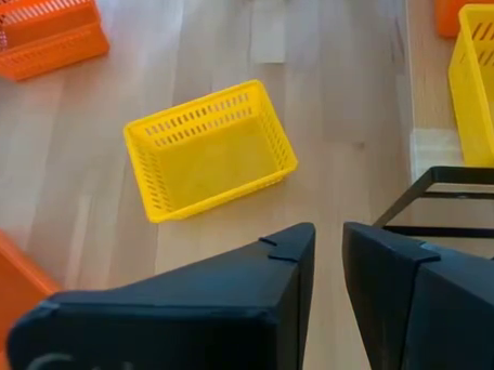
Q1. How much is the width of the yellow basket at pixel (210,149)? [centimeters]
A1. Approx. 15.5 cm.

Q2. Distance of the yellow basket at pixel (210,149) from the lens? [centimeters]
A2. Approx. 41.5 cm.

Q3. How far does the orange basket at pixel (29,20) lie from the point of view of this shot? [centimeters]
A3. Approx. 47.1 cm.

